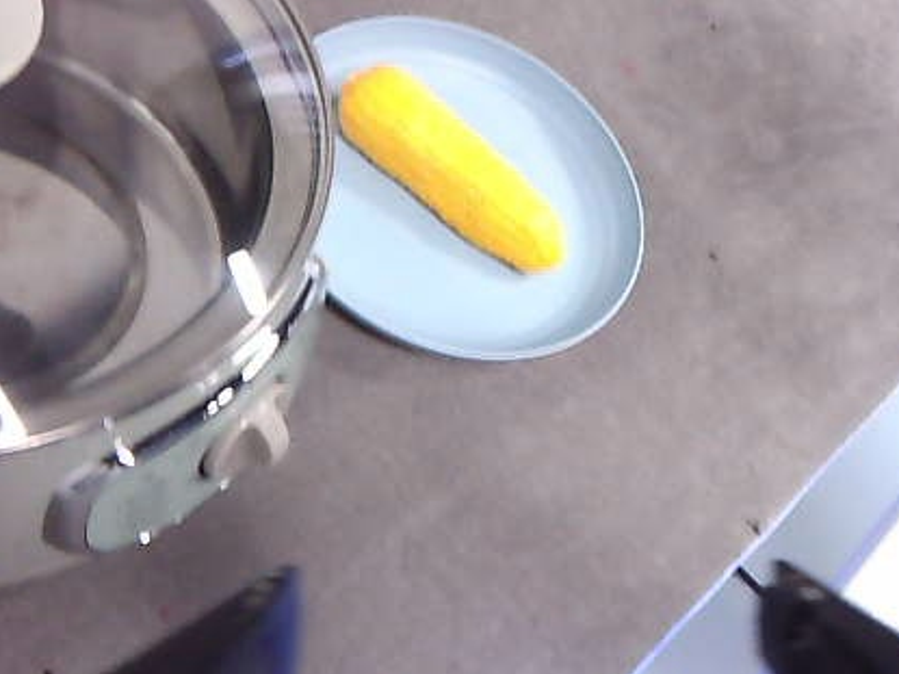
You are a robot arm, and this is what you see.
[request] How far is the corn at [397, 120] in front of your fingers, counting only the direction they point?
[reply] 37.3 cm
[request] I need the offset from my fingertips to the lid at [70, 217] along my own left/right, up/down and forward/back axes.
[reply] Left by 17.0 cm, then up by 0.6 cm, then forward by 25.0 cm
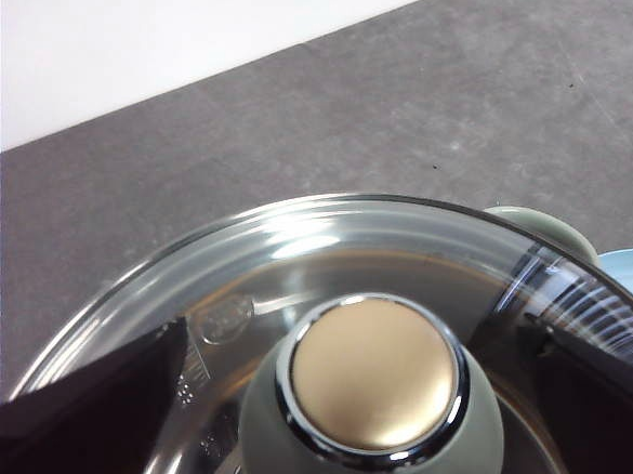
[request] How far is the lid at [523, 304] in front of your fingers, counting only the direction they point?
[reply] 8.2 cm
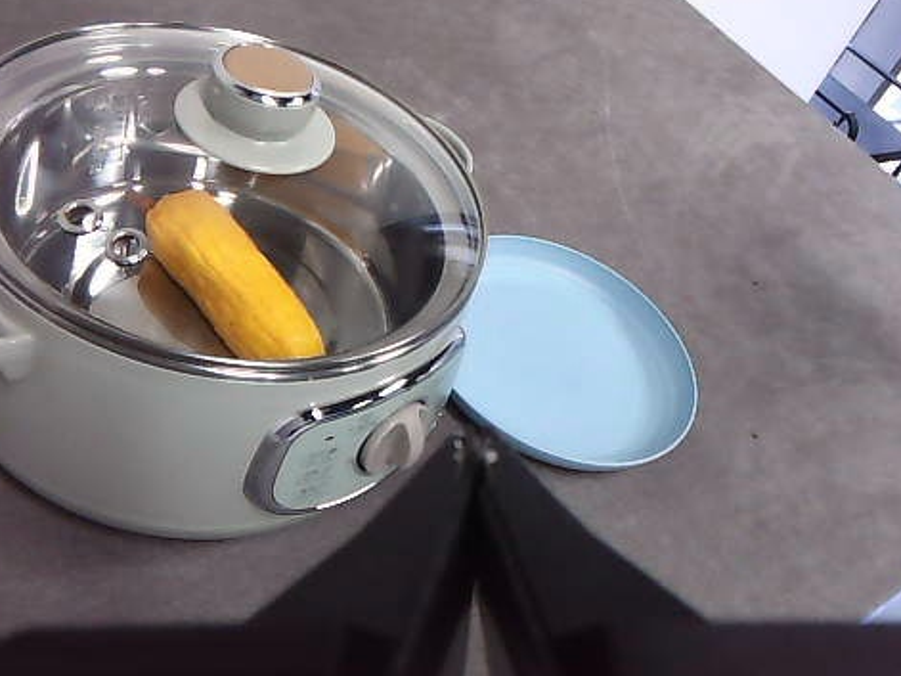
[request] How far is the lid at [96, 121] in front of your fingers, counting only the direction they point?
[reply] 33.1 cm
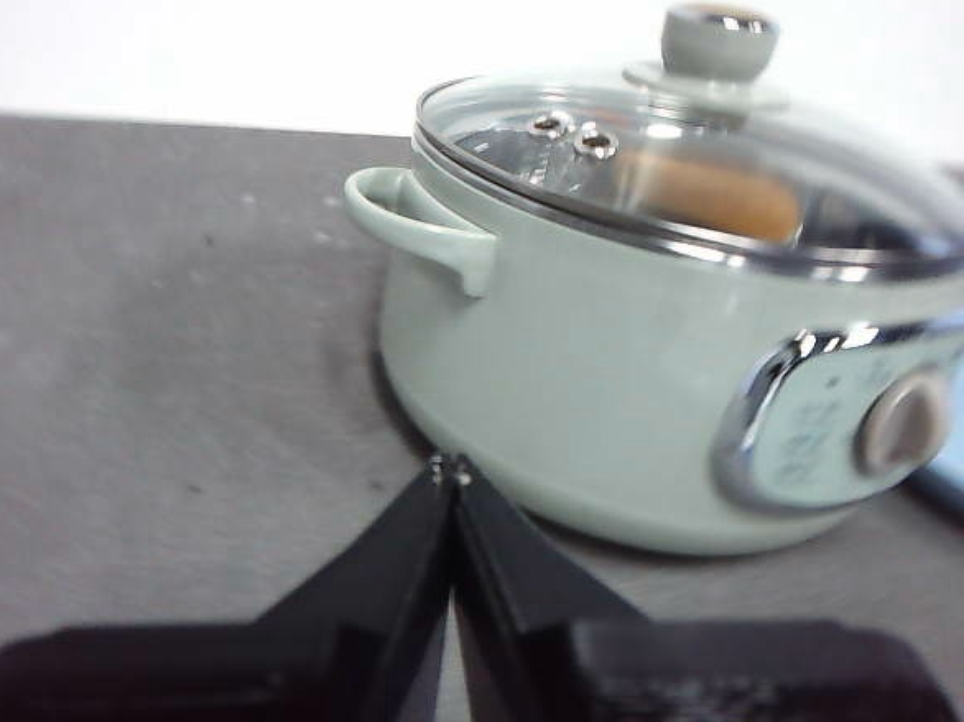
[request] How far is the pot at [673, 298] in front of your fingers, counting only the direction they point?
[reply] 10.6 cm
